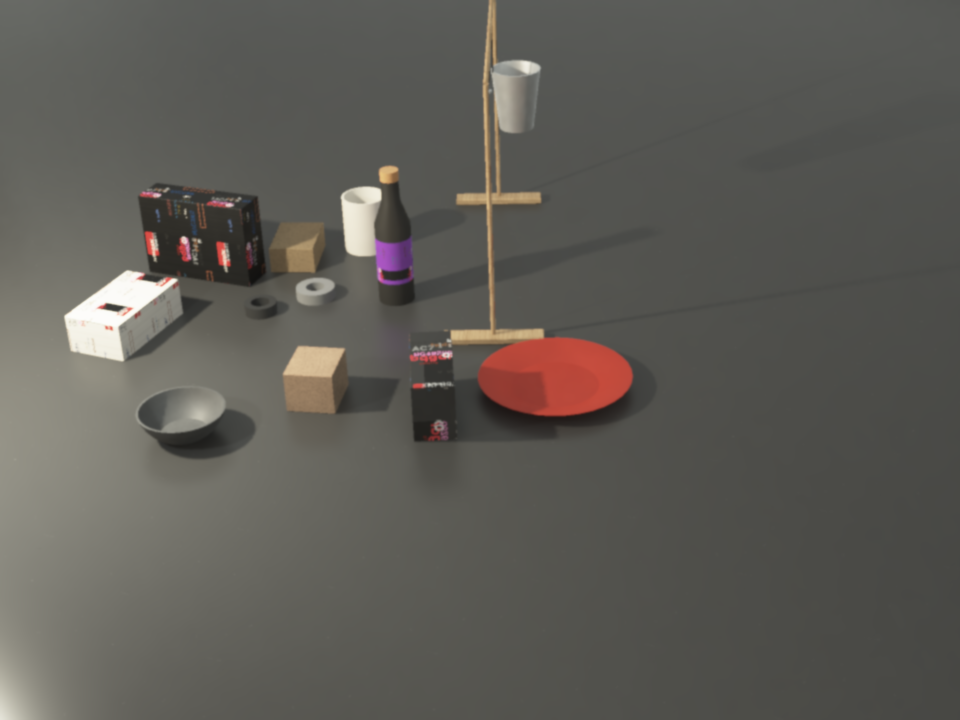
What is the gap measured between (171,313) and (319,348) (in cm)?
34.8

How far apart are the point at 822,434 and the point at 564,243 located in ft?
2.397

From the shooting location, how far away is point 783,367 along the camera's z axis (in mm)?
2272

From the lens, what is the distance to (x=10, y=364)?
2.355 meters

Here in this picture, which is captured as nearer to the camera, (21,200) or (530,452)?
(530,452)

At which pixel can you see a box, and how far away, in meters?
(297, 247), 2.591 meters

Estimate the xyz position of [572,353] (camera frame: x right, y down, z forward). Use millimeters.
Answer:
(143, -10, 2308)

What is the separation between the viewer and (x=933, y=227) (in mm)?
2688

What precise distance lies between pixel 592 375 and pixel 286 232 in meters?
0.687

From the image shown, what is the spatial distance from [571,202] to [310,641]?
1.303m

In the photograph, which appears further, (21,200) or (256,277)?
(21,200)

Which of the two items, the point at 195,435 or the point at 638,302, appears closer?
the point at 195,435

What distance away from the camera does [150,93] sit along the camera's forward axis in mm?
3447

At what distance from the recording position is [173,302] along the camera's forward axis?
8.055 feet

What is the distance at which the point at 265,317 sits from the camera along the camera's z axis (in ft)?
8.072

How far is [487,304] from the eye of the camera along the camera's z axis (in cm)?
248.2

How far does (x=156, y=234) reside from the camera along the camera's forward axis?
8.474 ft

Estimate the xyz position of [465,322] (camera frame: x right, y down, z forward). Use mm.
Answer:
(-24, -61, 2430)
